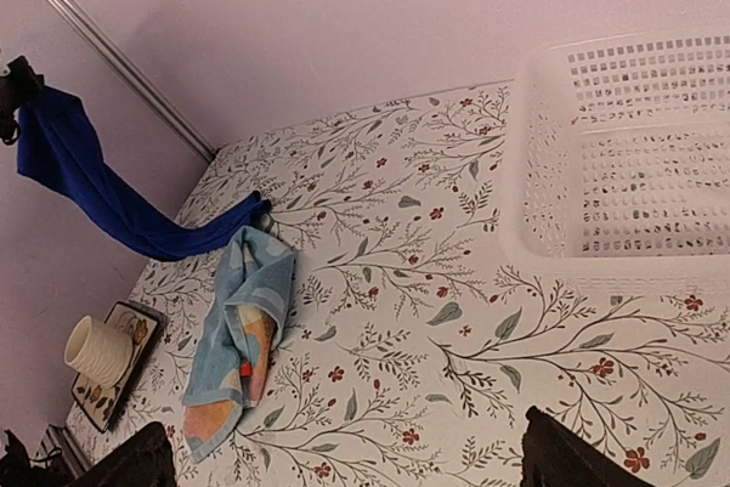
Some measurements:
the depth move for the towel at [253, 279] to reach the white plastic basket at [615, 208], relative to the camera, is closer
Left/right direction to push the towel at [253, 279] to the white plastic basket at [615, 208]: right.
